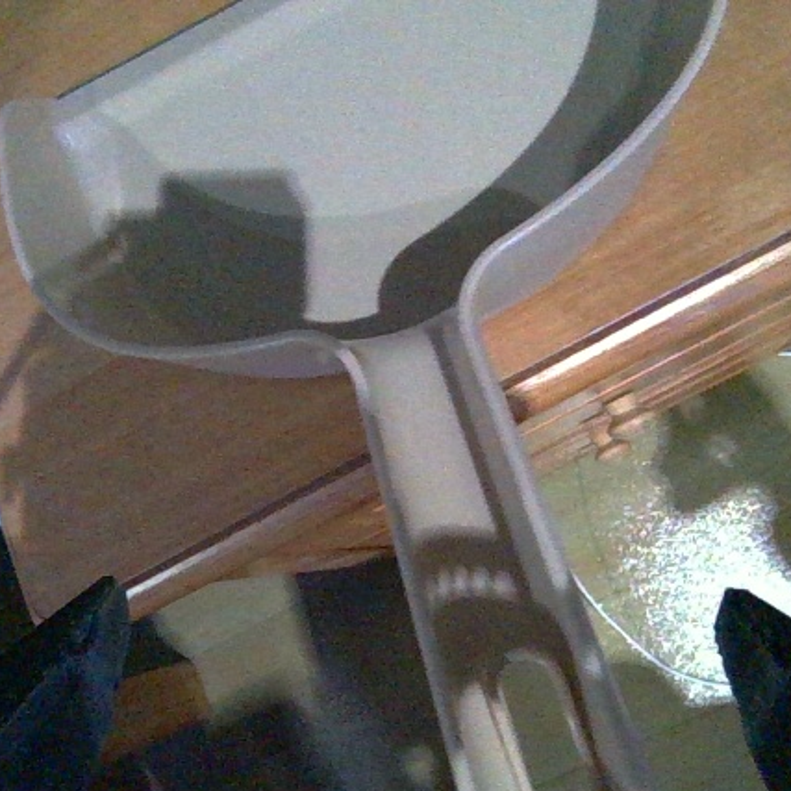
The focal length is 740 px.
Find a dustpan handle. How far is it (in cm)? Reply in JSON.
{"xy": [493, 593], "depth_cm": 14.2}
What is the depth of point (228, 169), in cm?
25.6
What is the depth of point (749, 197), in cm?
20.0
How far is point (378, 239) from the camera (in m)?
0.236
